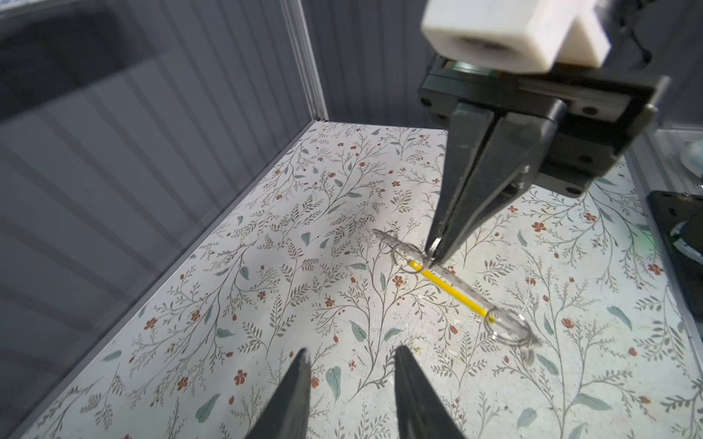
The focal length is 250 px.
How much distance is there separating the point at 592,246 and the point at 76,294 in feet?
2.522

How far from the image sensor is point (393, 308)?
344 millimetres

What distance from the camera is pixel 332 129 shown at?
70.6cm

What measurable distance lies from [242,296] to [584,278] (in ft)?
1.614

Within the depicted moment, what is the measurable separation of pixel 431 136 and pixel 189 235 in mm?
585

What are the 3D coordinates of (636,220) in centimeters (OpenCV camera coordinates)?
(42.3, 0.1, 36.6)

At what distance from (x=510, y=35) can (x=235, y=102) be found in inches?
23.98

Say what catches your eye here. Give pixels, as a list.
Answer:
- hoop (408, 258)

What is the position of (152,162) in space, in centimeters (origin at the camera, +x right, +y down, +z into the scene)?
(-35.0, -9.3, 43.2)

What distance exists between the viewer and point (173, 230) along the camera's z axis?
1.592 feet

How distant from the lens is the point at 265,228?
0.489m

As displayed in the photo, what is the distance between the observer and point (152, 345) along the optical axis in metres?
0.369

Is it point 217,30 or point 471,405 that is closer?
point 471,405

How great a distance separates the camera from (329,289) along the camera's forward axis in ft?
1.250

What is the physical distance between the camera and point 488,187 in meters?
0.123

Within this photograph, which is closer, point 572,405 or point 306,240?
point 572,405

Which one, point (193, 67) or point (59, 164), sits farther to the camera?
point (193, 67)

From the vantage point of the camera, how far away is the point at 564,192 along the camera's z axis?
0.490 feet
